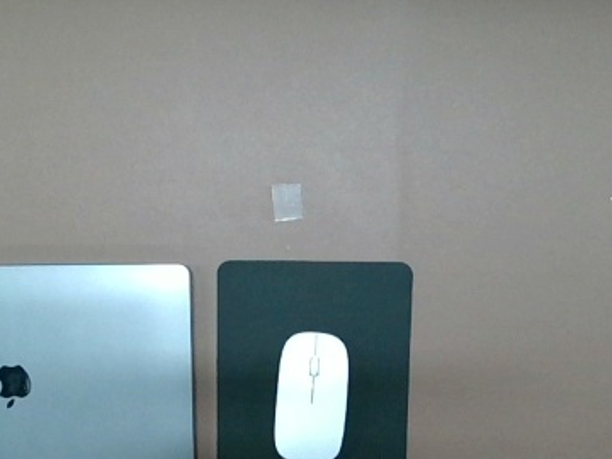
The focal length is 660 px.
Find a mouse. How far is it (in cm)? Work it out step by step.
Location: (313, 364)
Opposite edges: (278, 395), (346, 400)
Apparent size = √((346 − 278)² + (400 − 395)²) = 68 px
Physical size ≈ 5.7 cm
Depth = focal length × physical size / apparent size = 660 × 5.7 / 68 = 55.3 cm
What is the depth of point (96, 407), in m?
0.56
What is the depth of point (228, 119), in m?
0.54
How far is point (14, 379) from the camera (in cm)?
56.6
